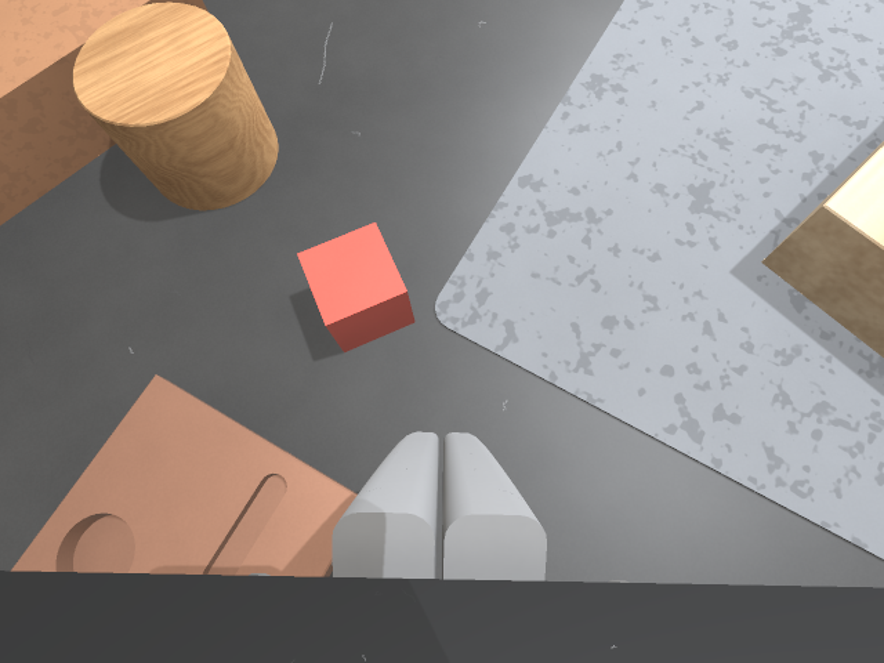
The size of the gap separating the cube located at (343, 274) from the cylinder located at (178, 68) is 46mm.
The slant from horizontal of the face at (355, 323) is 90 deg.
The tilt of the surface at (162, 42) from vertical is 90 deg.
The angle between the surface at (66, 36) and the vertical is 90 deg.
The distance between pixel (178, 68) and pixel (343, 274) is 78mm.
